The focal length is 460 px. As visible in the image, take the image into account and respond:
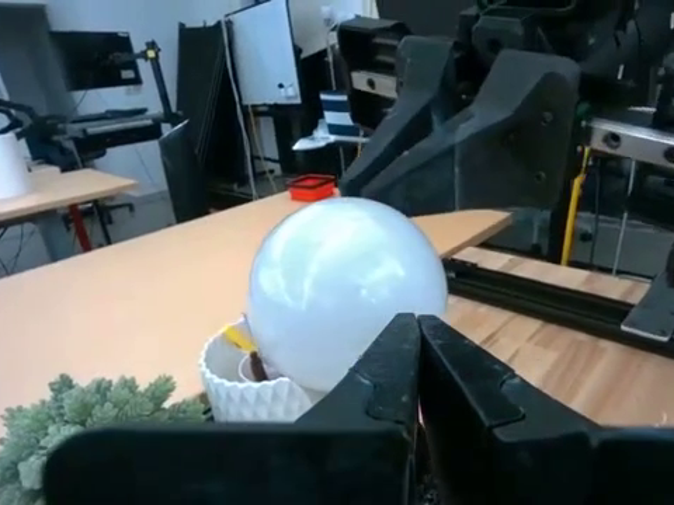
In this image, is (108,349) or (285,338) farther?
(108,349)

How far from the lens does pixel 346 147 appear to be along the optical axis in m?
2.549

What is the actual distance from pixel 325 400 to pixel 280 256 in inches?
2.78

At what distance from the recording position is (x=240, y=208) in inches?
55.86

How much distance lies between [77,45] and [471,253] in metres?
2.717

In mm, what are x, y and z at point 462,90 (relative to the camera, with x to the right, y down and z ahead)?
(53, -68, 188)

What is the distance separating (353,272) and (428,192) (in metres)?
0.057

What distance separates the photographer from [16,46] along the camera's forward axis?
136.71 inches

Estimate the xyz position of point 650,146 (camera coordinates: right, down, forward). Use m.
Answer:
(0.113, -0.038, 0.156)

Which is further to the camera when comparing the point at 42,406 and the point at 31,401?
the point at 31,401

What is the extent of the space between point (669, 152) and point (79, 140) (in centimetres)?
316.5

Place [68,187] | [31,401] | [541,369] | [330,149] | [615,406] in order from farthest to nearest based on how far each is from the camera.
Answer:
1. [330,149]
2. [68,187]
3. [31,401]
4. [541,369]
5. [615,406]

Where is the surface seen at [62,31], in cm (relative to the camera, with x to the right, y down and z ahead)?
(-150.1, -121.3, 257.4)

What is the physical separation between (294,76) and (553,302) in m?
3.269

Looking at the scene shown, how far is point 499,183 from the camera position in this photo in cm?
16.7

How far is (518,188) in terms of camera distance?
0.554 feet

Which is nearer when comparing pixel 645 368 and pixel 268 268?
pixel 268 268

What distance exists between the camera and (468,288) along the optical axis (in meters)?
0.706

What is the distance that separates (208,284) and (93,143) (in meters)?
2.424

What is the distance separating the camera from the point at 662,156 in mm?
156

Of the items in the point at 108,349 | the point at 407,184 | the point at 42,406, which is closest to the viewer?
the point at 407,184

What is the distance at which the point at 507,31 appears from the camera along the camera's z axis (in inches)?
6.58

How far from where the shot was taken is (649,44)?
0.577ft
